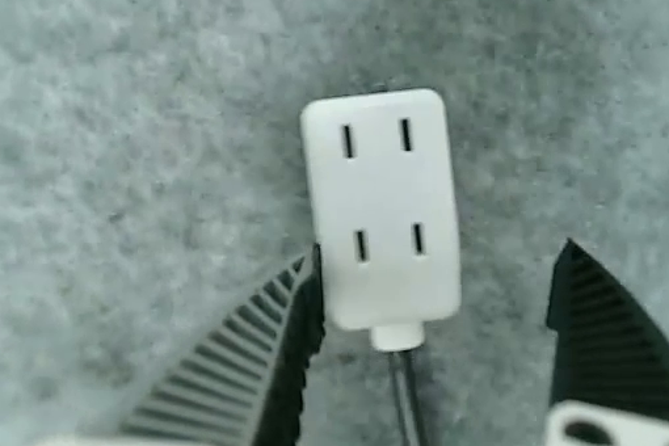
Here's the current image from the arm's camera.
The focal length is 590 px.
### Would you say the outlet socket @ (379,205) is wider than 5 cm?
No.

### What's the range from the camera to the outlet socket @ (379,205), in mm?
125

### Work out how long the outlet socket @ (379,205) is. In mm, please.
57

